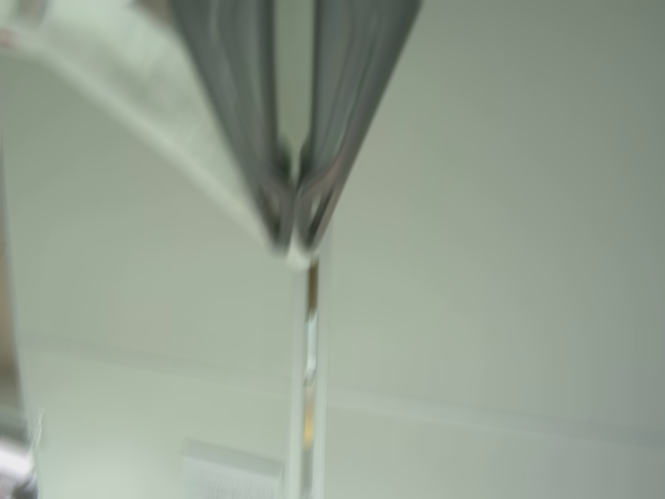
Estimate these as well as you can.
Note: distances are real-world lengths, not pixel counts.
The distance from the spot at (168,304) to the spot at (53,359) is 48.7 centimetres.
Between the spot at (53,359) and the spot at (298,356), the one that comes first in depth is the spot at (298,356).
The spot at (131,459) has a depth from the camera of 91.6 centimetres.
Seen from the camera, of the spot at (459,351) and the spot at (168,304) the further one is the spot at (168,304).
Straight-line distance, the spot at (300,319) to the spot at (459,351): 34.9 centimetres.
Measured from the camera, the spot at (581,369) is 66.4 centimetres away.
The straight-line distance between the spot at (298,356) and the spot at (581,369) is 57.4 centimetres.
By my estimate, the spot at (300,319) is 77.6 centimetres from the camera.
